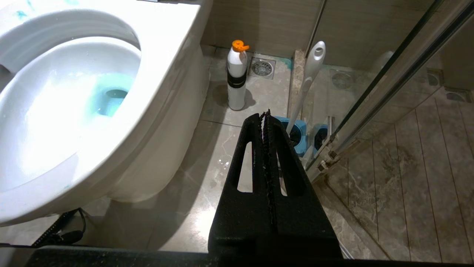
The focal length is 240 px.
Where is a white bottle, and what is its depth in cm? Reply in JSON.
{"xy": [237, 55], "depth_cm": 65.7}
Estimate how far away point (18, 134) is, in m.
0.46
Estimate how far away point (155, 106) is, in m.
0.41
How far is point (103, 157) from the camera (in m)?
0.33
